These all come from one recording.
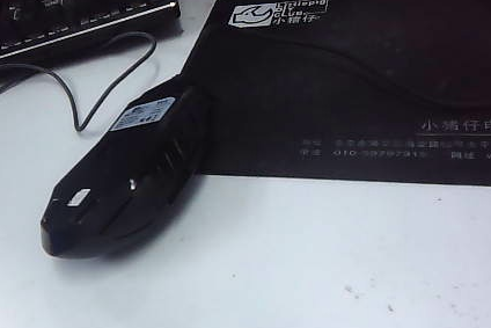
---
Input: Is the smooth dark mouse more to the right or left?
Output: Left.
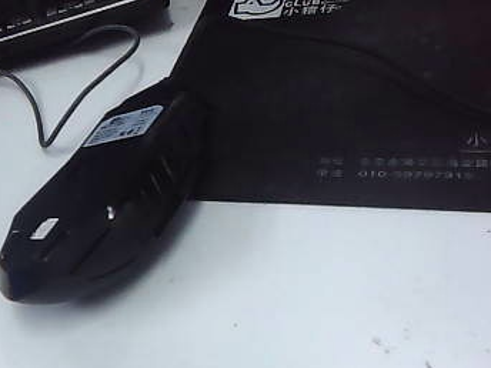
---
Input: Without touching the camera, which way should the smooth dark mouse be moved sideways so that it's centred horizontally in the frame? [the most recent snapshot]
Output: Right.
